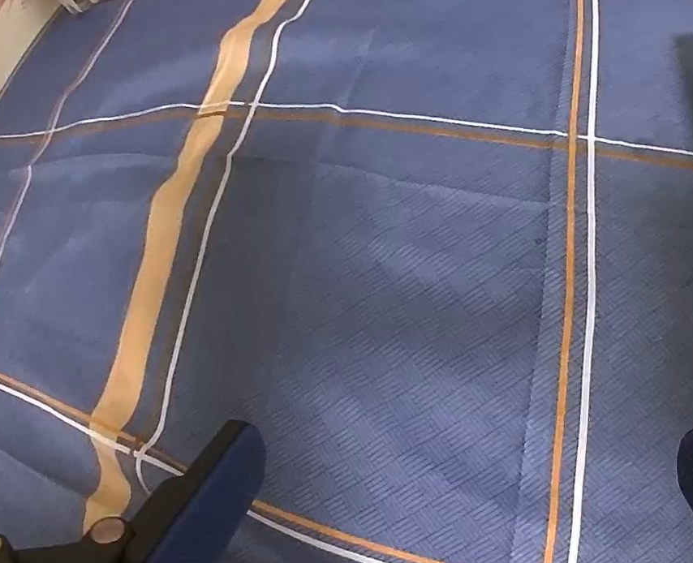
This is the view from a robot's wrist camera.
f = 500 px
Compute the depth of point (112, 208) in camera coordinates. Measure in cm. Round it. Just the number.

30

Tell me the distance from the viewpoint to point (72, 311). Measure in cm. Round it. Just the number.

28

Say the depth of point (381, 294). Measure in cm. Round it. Just the number.

22

What is the depth value of point (573, 378)? Measure in cm. Round it. Just the number.

18

camera to point (612, 307) distance pls
Measure in cm. Round it. Just the number.

18

How far away from the viewer does point (245, 559) sit? Measure in cm. Round it. Just the number.

19

